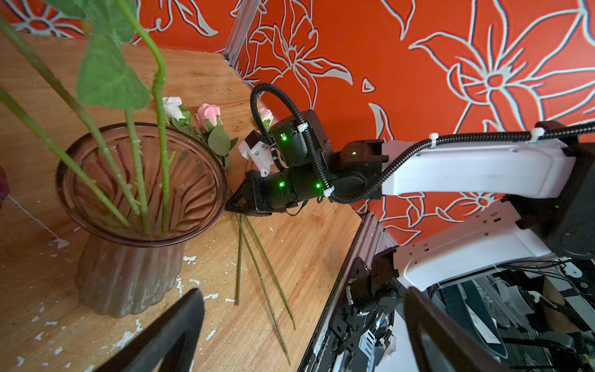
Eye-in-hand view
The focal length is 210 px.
gap fingertips the brown vase at (129, 262): 16.9 cm
